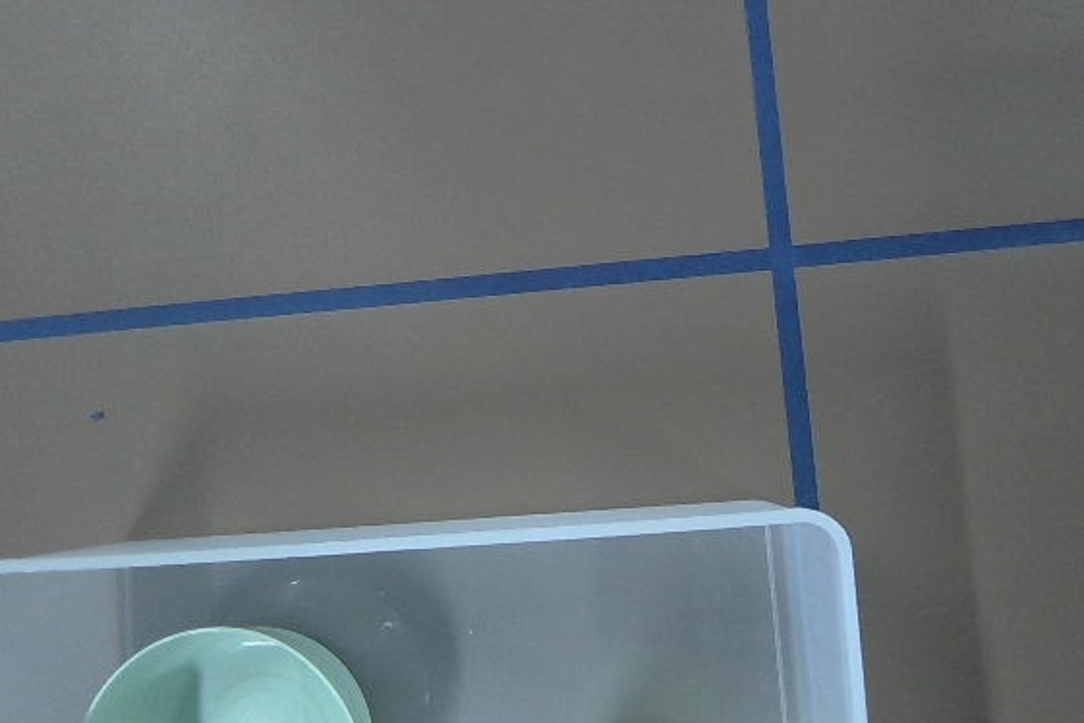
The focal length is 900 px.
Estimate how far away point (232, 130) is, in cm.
42.3
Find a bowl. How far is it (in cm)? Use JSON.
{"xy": [217, 718], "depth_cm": 40.0}
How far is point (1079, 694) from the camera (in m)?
0.37
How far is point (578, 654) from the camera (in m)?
0.39
